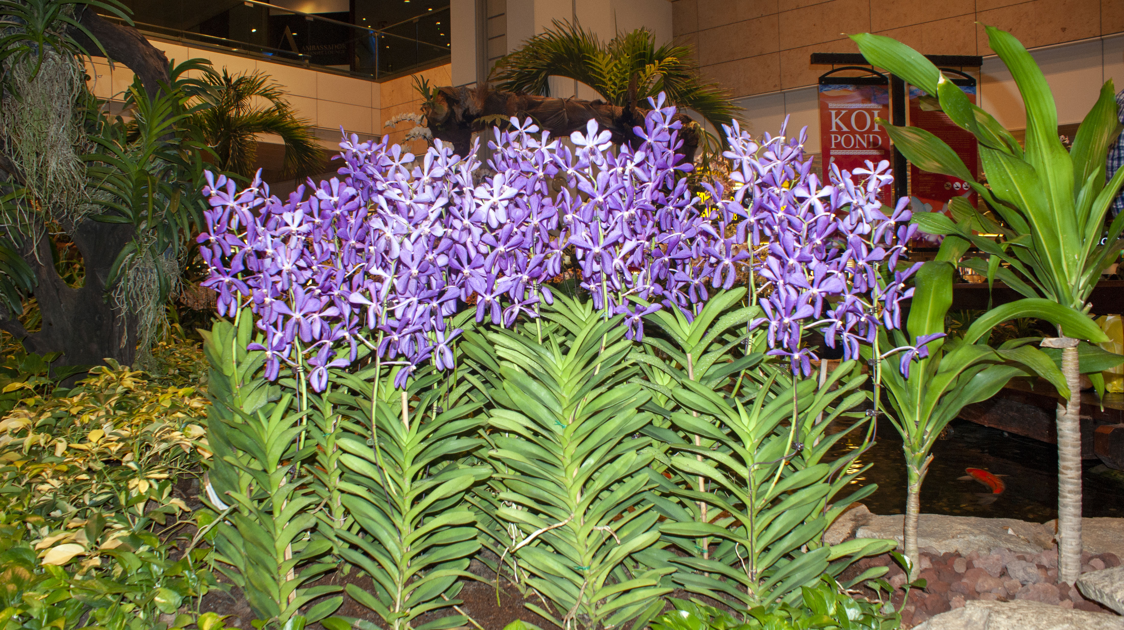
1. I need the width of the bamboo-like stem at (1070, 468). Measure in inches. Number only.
1.2
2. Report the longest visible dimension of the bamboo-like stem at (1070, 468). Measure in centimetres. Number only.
35.9
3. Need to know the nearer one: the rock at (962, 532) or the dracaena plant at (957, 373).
dracaena plant
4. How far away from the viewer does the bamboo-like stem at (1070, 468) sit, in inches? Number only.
45.2
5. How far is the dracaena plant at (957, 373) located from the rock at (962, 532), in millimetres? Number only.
486
